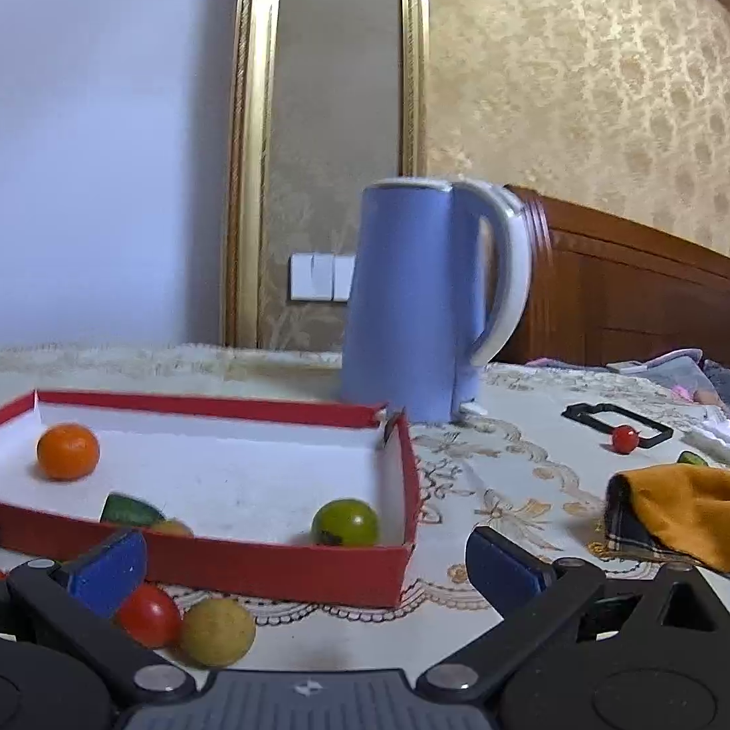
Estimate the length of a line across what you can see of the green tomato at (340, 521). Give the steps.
Actual size ≈ 3.3 cm
Opposite edges: (313, 520), (378, 524)
Size in the image = √((378 - 313)² + (524 - 520)²) = 65 px
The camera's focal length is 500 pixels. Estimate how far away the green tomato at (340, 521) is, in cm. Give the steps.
Depth = focal length · actual size / size in the image = 500 · 3.3 / 65 = 25.4 cm
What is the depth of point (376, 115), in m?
0.905
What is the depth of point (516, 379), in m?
0.639
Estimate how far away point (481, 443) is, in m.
0.422
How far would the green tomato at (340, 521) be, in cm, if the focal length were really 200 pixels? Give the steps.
Depth = focal length · actual size / size in the image = 200 · 3.3 / 65 = 10.2 cm
